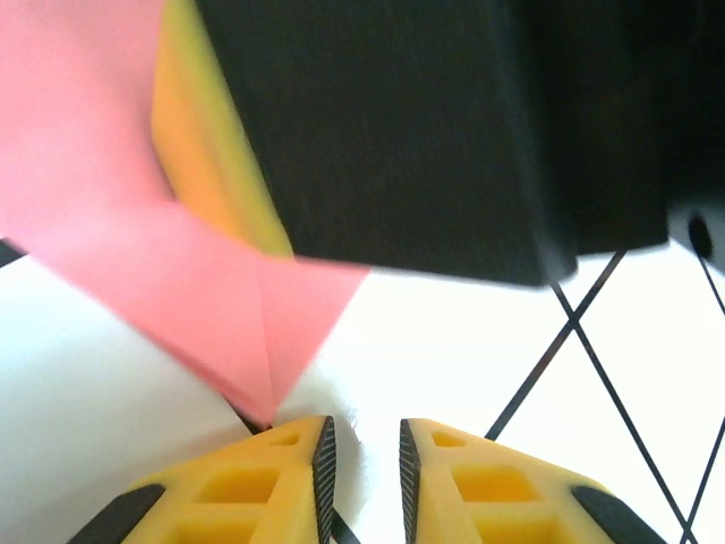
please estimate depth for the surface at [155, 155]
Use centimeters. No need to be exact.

about 9cm

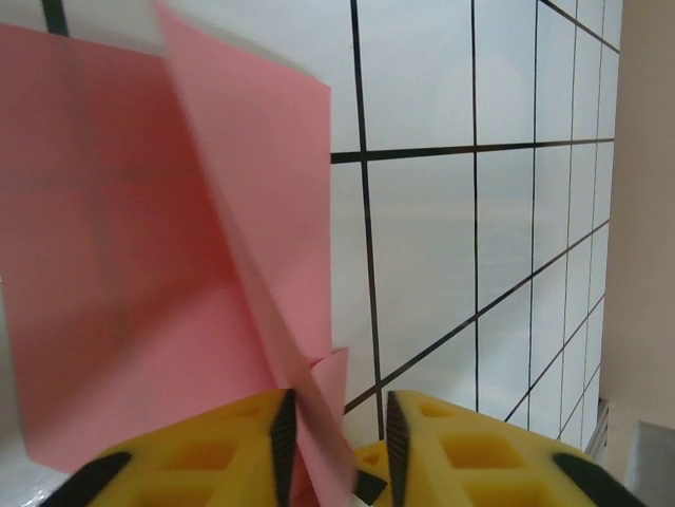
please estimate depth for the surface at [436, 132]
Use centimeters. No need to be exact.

about 20cm

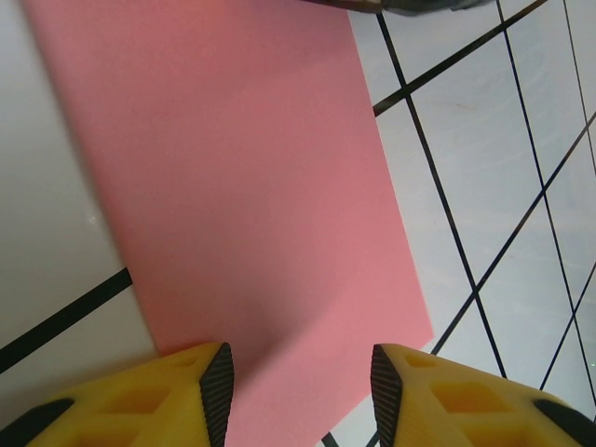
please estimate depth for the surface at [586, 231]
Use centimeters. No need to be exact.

about 28cm

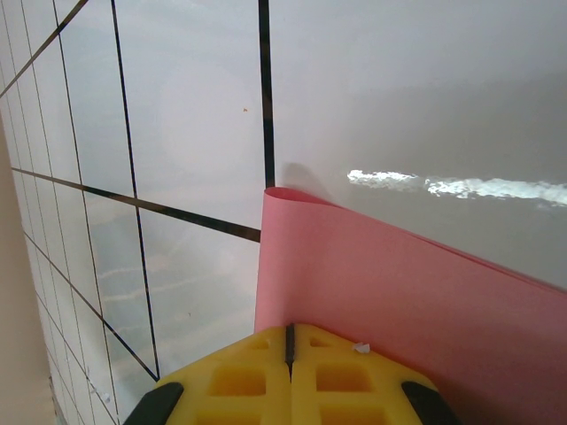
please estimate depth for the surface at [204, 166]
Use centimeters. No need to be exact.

about 12cm

